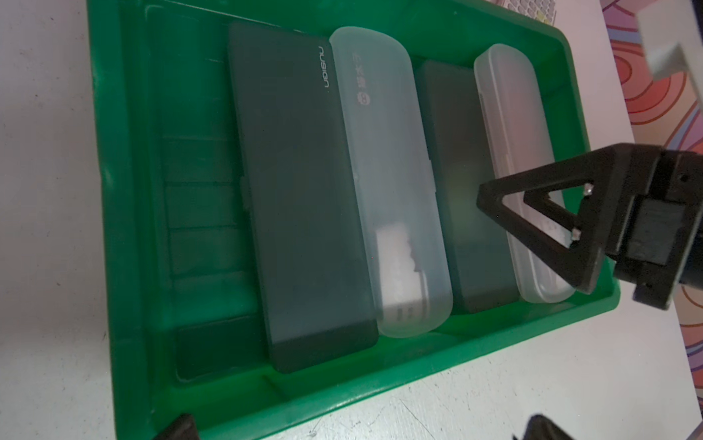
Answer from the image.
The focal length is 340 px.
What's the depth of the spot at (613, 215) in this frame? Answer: 16.2 cm
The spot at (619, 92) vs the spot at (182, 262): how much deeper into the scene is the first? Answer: 32.3 cm
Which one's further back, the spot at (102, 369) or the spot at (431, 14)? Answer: the spot at (431, 14)
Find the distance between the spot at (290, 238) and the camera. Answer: 19.8 cm
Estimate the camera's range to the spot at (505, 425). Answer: 28.2 cm
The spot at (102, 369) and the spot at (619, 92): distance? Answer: 68.6 cm
